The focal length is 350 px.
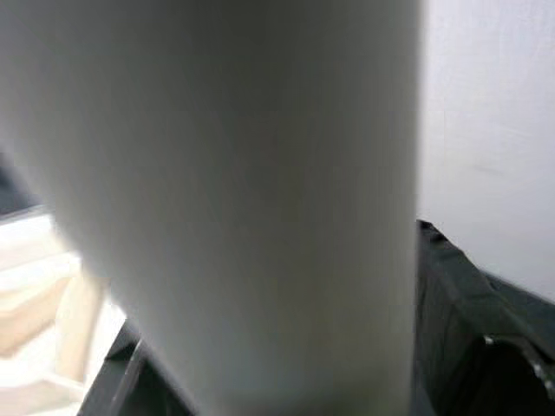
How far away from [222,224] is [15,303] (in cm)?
30.3

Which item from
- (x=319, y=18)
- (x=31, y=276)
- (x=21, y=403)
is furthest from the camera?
(x=31, y=276)

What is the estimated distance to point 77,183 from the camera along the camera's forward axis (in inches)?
1.94

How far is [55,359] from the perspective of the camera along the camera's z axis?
0.782 ft

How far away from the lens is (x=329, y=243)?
5.5 centimetres

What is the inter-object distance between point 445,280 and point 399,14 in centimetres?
4.8

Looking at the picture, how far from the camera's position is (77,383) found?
0.222 metres

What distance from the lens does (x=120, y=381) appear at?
0.059 metres

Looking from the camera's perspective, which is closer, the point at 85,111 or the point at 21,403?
the point at 85,111

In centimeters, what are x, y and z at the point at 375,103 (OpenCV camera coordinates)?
(1.4, -1.4, 4.8)

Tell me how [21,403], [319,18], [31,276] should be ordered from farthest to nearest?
[31,276], [21,403], [319,18]

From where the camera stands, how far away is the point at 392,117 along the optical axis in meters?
0.051

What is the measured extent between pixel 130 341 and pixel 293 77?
2.18 inches

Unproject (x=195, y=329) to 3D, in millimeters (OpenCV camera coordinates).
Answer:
(-14, 23, 62)

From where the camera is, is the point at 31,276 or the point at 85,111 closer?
the point at 85,111

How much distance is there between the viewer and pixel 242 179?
47 millimetres

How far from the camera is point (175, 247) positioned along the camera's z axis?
0.053 metres

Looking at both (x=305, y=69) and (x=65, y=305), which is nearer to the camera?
(x=305, y=69)

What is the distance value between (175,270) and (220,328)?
14 millimetres

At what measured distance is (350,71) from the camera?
1.77 inches

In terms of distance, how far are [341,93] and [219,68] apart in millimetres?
16

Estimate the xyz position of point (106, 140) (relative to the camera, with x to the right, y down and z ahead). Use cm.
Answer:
(-2.2, -0.8, 4.5)
